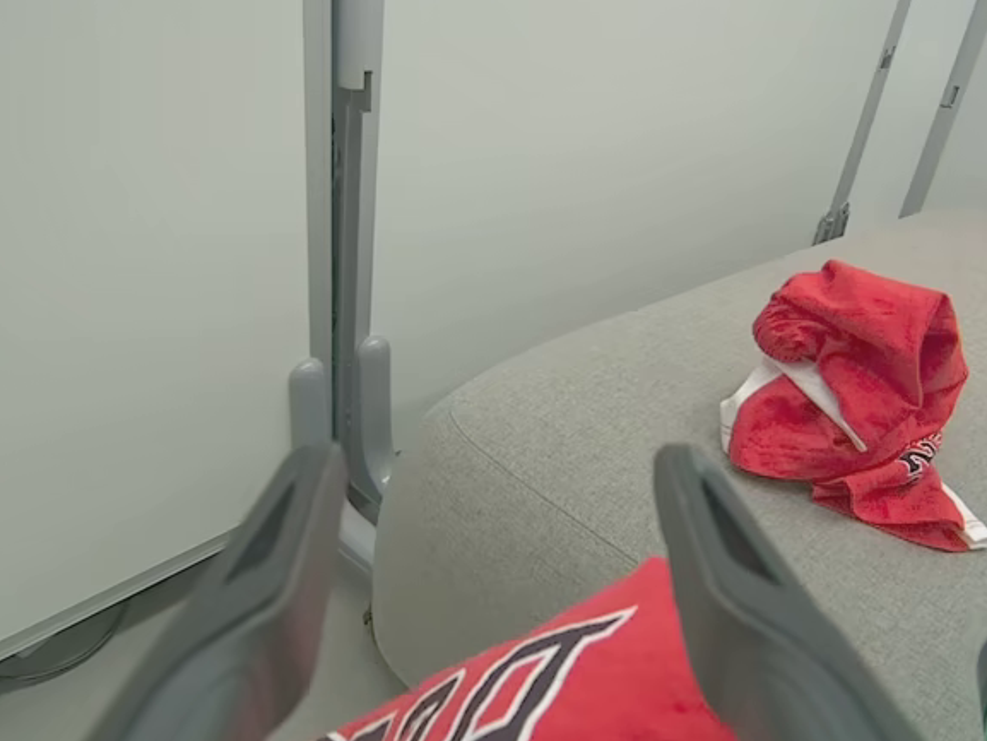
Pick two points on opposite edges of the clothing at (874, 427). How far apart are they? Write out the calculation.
Physical size ≈ 13.1 cm
Edge pixels: (842, 512), (928, 290)
Size in pixels = √((928 − 842)² + (512 − 290)²) = 238 px
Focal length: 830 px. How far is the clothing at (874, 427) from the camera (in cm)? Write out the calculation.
Depth = focal length × physical size / size in pixels = 830 × 13.1 / 238 = 45.7 cm
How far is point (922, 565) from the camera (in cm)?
44.2
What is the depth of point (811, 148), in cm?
134.5
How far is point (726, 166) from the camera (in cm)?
118.8
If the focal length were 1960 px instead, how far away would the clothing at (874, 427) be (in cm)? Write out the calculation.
Depth = focal length × physical size / size in pixels = 1960 × 13.1 / 238 = 107.9 cm
